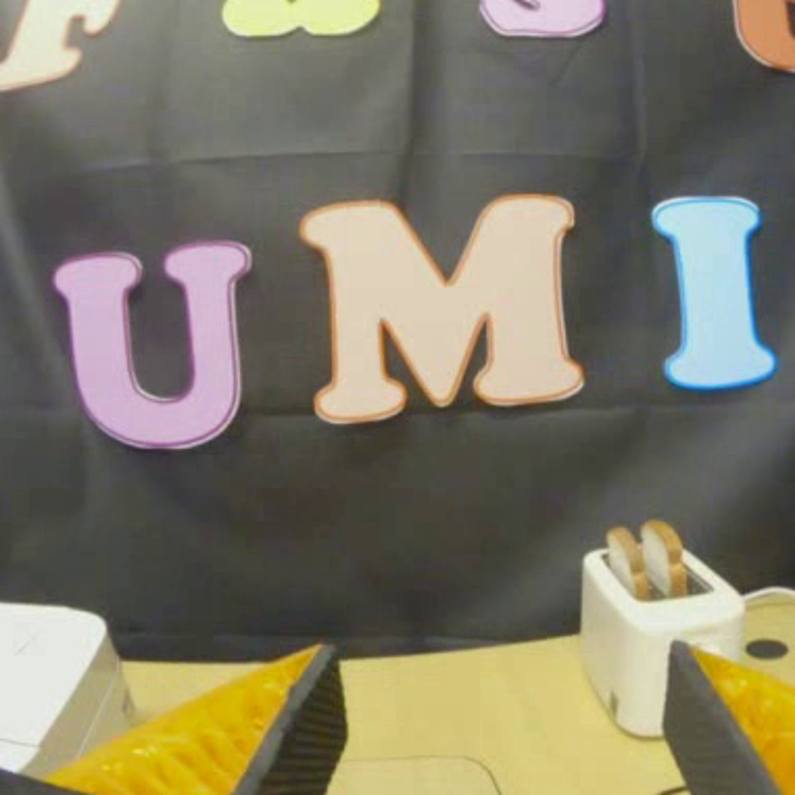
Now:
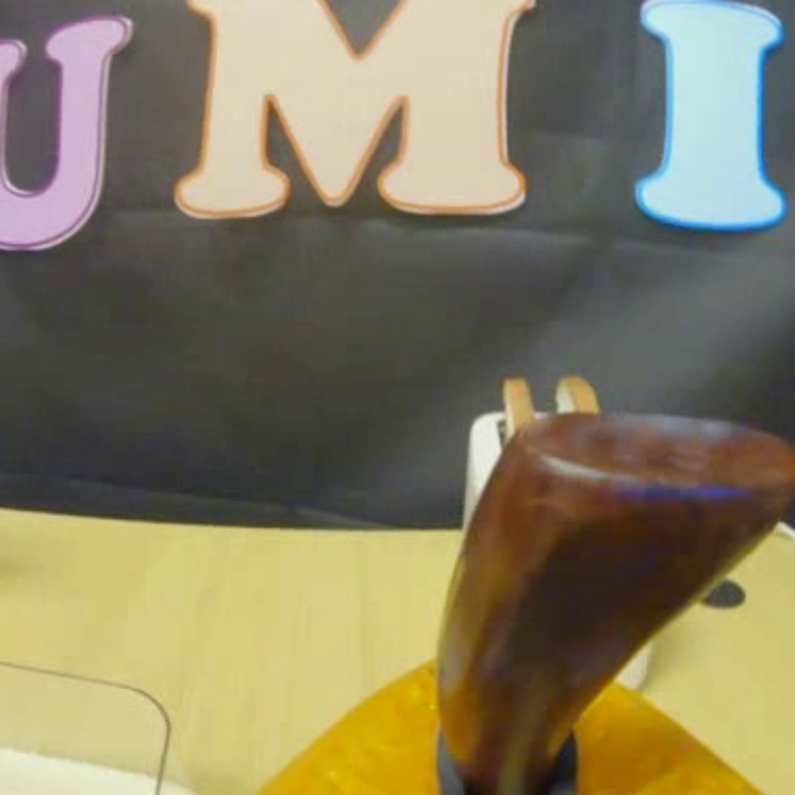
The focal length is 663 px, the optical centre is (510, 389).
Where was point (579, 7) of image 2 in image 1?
[605, 217]
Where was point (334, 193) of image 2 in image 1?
[442, 396]
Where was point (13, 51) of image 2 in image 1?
[127, 265]
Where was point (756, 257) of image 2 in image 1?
[758, 403]
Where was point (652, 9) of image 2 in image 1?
[660, 212]
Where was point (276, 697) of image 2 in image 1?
[493, 767]
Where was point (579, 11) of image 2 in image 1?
[605, 221]
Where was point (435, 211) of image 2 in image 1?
[518, 403]
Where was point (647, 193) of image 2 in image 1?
[673, 368]
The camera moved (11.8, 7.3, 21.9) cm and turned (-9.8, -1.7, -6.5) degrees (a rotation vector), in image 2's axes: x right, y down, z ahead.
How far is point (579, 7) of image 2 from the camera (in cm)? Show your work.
Match in image 1: (605, 217)
Lens distortion: too large to triangulate
Depth by eye ≈ 58.2 cm
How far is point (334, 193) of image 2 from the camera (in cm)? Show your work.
Match in image 1: (442, 396)
Lens distortion: too large to triangulate
Depth by eye ≈ 60.9 cm
